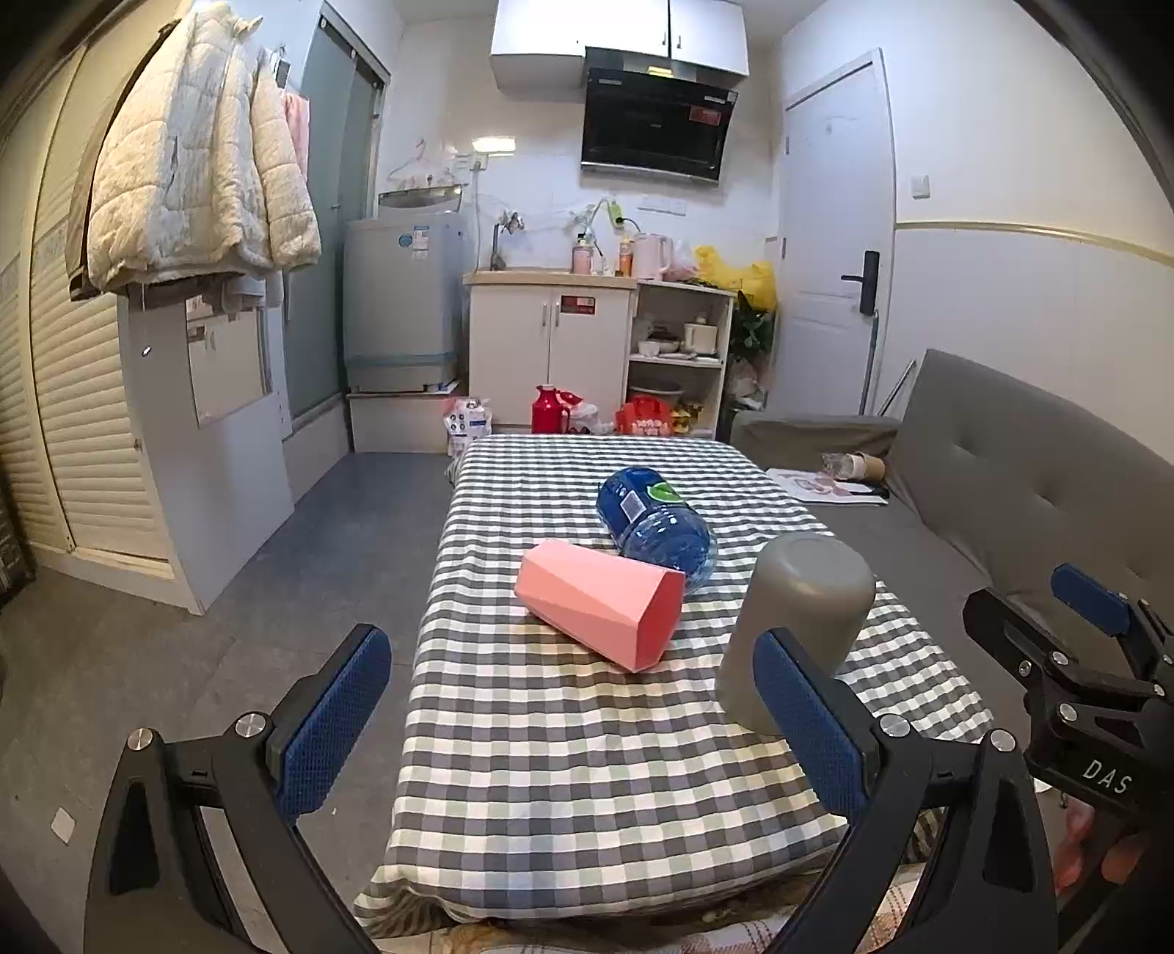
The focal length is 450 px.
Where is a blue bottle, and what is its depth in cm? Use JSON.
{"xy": [646, 514], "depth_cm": 32.1}
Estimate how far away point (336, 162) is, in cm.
136.2
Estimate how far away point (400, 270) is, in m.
1.622
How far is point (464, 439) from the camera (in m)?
1.915
